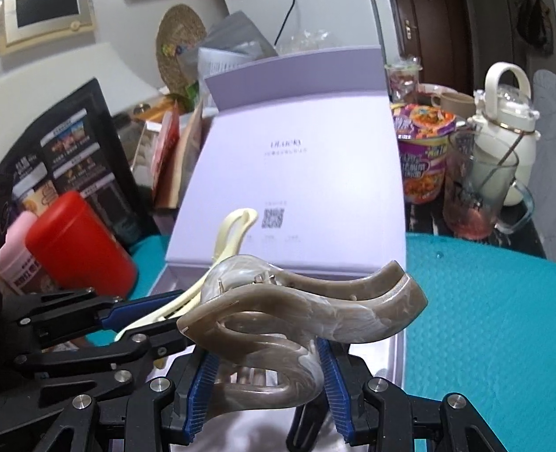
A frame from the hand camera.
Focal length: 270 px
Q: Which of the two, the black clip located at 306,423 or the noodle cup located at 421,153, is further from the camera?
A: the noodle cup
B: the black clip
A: A: the noodle cup
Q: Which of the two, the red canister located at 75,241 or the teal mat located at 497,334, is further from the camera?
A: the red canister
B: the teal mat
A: A: the red canister
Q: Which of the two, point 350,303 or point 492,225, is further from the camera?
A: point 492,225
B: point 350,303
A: A: point 492,225
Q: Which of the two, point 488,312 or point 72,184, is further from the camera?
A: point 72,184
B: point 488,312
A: A: point 72,184
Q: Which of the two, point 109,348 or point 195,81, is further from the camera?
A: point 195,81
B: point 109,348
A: A: point 195,81
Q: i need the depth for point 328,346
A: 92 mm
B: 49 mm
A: A: 92 mm
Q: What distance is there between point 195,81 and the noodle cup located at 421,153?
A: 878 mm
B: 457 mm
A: B: 457 mm
